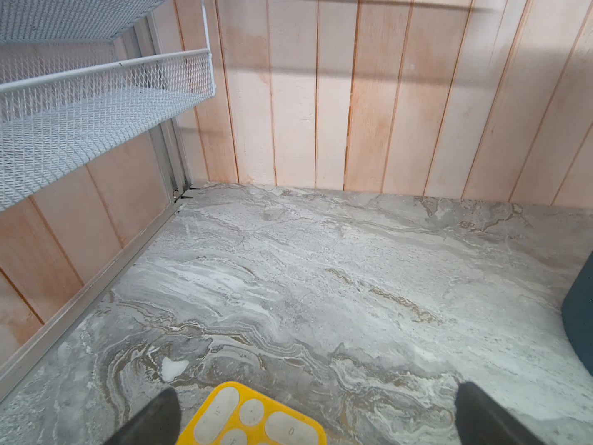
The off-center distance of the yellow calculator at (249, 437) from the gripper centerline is 4.1 cm to the left.
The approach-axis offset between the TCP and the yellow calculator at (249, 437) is 4.4 cm.
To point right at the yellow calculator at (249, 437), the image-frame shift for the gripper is down.
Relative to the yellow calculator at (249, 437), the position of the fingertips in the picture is higher.
